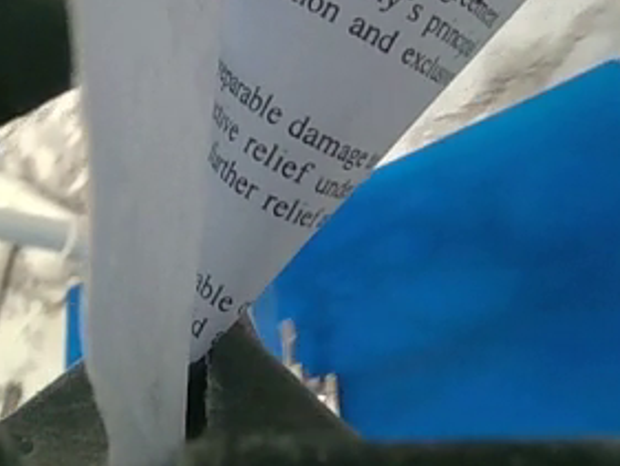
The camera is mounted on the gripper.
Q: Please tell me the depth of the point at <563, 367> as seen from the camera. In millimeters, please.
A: 395 mm
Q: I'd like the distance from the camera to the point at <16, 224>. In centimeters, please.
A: 62.6 cm
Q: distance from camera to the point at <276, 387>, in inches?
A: 3.5 in
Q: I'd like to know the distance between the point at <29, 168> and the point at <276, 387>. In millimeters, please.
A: 815 mm
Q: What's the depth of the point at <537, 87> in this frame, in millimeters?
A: 430 mm
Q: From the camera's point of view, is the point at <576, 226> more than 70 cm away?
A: No
